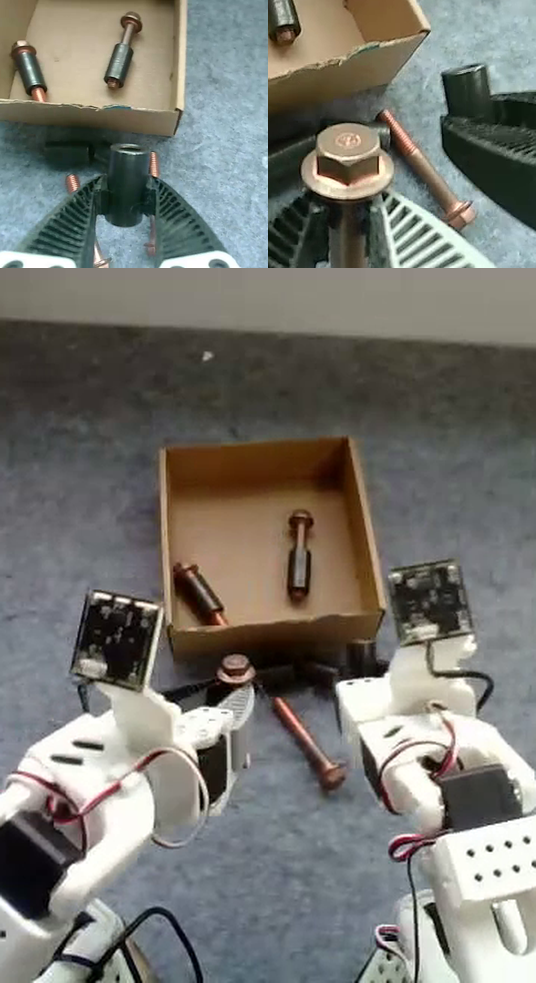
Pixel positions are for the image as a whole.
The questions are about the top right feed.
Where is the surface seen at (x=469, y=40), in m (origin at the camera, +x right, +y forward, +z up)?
(0.043, 0.325, 0.060)

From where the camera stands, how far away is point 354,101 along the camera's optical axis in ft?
0.899

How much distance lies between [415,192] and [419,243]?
0.162 meters

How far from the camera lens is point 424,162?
0.268 m

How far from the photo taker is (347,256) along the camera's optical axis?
0.423ft

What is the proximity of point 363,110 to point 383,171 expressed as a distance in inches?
6.19

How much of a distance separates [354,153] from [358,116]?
0.518 ft

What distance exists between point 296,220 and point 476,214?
166 mm

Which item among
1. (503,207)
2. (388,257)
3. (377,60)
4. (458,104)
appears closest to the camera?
(388,257)

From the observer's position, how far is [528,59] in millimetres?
337

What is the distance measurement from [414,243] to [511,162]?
6.2cm

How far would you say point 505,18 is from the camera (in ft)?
1.135

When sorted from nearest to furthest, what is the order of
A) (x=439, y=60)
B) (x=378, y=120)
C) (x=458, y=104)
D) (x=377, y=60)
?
(x=458, y=104) → (x=377, y=60) → (x=378, y=120) → (x=439, y=60)

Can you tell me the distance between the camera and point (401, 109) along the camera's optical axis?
28.4 centimetres

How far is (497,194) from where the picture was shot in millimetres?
165

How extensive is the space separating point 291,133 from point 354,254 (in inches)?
5.37

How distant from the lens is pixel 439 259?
3.90 inches

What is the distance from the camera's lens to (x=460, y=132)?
181 mm

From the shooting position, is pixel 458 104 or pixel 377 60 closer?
pixel 458 104

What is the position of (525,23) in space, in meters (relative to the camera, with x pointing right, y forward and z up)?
(0.085, 0.350, 0.076)

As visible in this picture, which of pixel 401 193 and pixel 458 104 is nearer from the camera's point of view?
pixel 458 104

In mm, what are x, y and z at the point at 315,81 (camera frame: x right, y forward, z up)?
(-39, 227, 24)

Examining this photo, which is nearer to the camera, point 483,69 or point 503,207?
point 503,207
